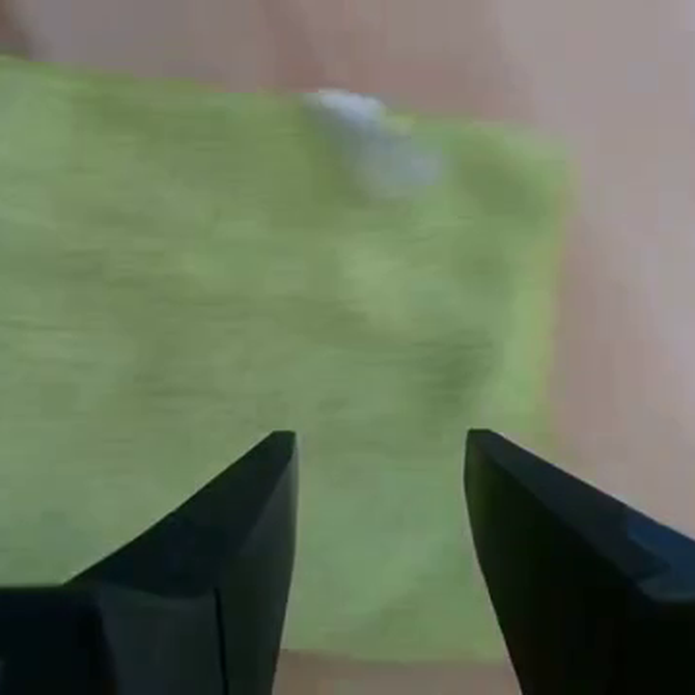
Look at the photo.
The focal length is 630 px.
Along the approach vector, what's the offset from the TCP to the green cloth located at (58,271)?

2.8 inches.

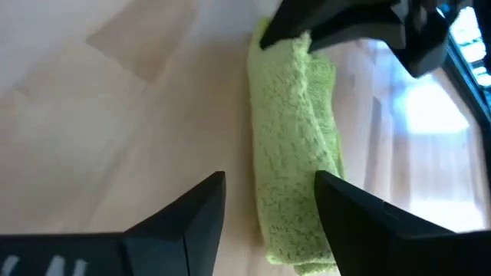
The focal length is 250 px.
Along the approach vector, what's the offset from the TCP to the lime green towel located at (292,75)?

1.9 inches.

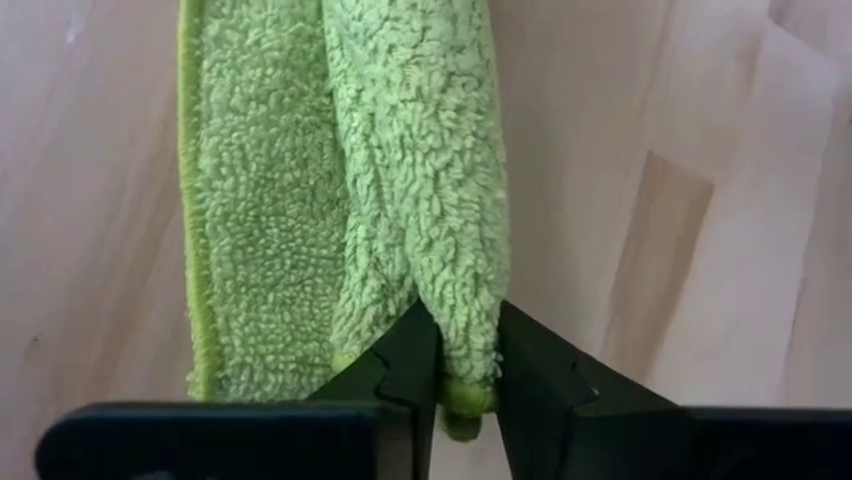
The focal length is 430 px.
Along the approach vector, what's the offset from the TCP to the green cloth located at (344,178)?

0.8 inches.

